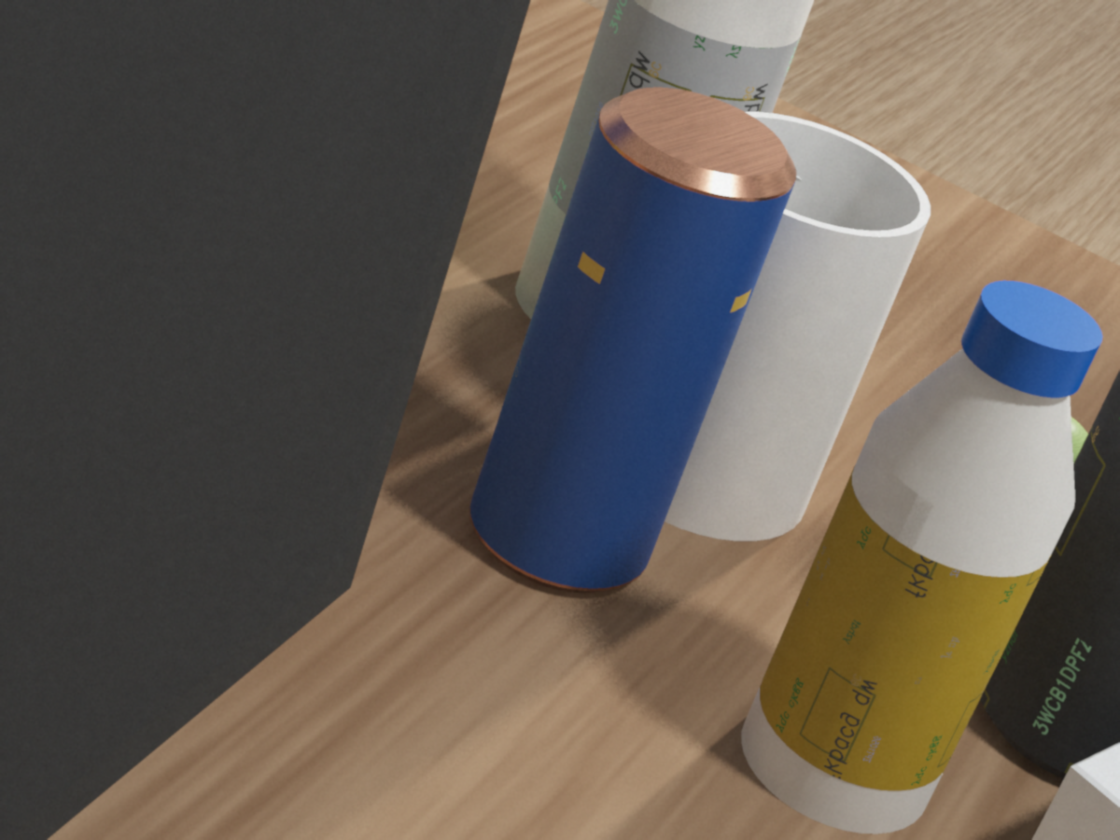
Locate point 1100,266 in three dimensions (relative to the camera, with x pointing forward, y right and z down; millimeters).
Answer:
(954, 214, -61)

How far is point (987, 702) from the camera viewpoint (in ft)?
2.185

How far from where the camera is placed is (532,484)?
25.51 inches

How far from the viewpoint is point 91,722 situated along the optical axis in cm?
40.0

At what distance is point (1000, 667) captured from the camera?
0.661m

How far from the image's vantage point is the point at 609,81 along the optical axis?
74.2cm

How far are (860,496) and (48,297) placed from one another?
30.3 centimetres

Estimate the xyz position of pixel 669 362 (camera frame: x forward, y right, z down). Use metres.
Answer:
(0.623, 0.028, -0.015)

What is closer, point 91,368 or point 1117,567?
point 91,368

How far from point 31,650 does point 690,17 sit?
1.325 ft

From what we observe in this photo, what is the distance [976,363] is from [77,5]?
0.316 m

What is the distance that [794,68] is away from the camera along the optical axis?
3.452m

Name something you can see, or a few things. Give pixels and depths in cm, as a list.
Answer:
- bottle (925, 569): 57.3 cm

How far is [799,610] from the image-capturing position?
0.608m

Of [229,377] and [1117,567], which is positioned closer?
[229,377]

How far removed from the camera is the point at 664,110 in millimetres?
619

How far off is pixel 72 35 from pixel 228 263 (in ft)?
0.248
